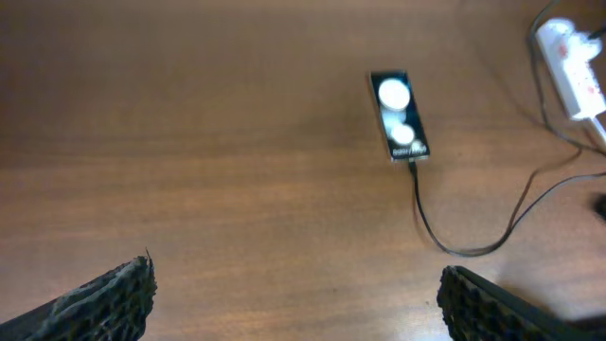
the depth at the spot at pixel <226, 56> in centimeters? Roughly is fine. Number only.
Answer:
51
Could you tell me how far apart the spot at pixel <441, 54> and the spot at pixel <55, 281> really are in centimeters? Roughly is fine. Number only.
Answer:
71
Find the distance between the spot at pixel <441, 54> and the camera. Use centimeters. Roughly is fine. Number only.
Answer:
58
